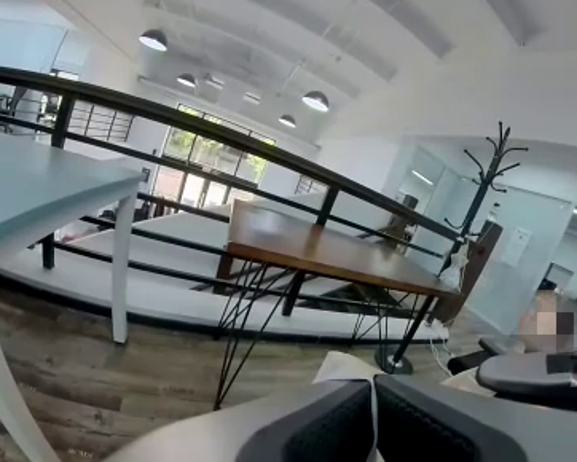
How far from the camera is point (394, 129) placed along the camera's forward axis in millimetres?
3550

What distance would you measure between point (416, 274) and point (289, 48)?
4.90 m

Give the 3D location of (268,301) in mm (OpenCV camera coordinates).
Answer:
(-139, 448, 1545)

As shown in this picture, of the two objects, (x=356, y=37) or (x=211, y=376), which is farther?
(x=356, y=37)

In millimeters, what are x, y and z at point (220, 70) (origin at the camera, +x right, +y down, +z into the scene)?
(-1763, -3694, 5400)

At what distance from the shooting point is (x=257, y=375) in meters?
1.06

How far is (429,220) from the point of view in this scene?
140.2 centimetres

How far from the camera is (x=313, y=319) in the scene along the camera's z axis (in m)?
1.50

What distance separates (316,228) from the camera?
1.08 m

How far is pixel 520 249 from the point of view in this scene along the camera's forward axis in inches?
96.91

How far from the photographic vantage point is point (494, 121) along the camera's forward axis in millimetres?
1809

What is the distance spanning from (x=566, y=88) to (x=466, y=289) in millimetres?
2182

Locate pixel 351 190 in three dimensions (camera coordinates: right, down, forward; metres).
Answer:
(0.322, -0.220, 1.244)

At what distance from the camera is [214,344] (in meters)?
1.18

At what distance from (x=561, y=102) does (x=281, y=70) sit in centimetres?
515.6

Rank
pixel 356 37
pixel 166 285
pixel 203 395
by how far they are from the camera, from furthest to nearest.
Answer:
pixel 356 37
pixel 166 285
pixel 203 395

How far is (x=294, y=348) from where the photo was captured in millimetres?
1309

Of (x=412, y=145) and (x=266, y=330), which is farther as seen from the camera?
(x=412, y=145)

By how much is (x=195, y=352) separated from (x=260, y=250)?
80.9 centimetres

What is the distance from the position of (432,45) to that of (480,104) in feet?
4.62

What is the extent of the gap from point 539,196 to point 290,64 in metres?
5.21

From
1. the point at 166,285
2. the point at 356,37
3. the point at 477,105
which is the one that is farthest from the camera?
the point at 356,37

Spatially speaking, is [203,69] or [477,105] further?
[203,69]
